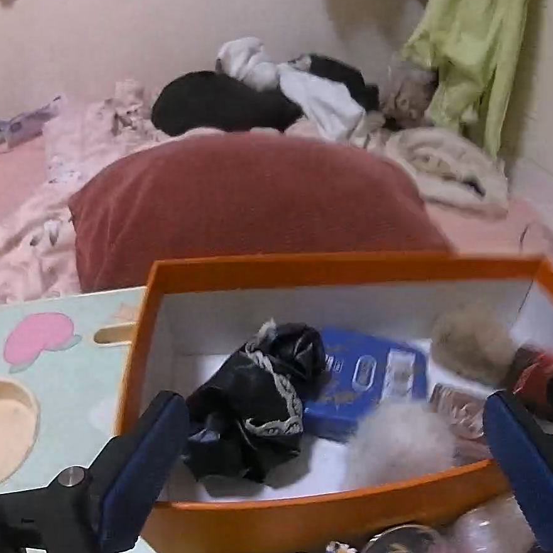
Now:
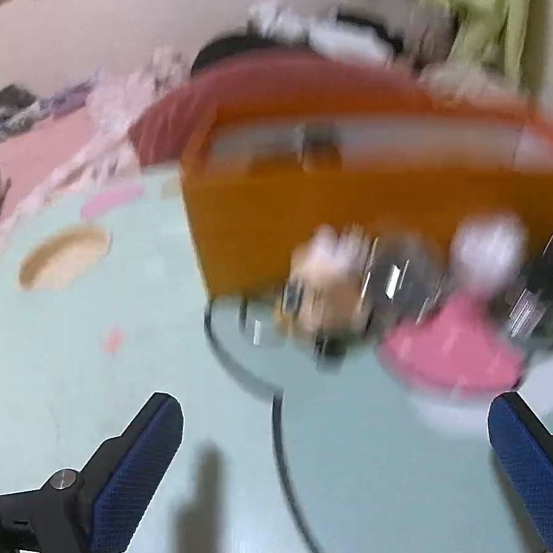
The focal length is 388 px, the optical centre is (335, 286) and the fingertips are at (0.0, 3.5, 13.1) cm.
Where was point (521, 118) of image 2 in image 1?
[531, 269]
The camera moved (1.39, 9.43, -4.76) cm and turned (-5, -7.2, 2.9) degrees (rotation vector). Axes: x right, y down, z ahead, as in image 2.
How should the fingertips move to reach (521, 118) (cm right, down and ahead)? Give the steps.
Same point in image 1: (531, 269)
Lens distortion: too large to triangulate
Depth ≈ 25.3 cm
Right of the camera ≈ 14.3 cm
Down from the camera ≈ -12.9 cm
Offset = (right, down, depth) − fingertips = (14.3, -12.9, 25.3) − (0.0, 3.5, 13.1) = (14.3, -16.4, 12.2) cm
Is that point where the fingertips would close? no
